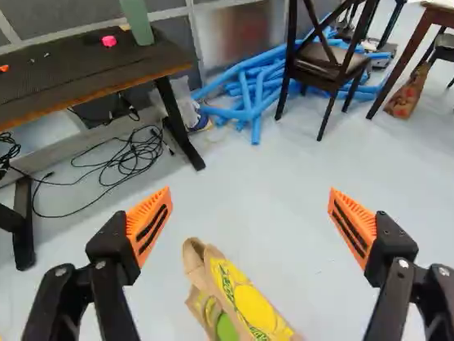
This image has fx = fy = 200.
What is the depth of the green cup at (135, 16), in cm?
74.5
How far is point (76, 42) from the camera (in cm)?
85.7
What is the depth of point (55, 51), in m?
0.790
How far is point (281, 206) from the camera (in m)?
1.038
